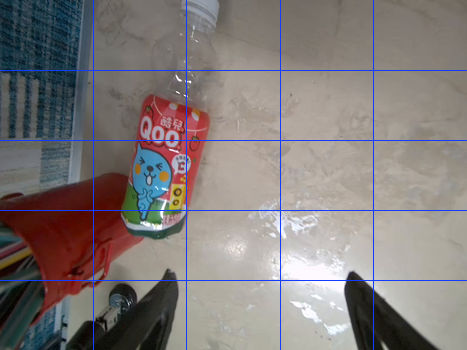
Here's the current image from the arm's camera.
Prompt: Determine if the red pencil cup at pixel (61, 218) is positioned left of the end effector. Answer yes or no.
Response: Yes

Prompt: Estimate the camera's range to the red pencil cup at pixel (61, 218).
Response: Around 0.154 metres

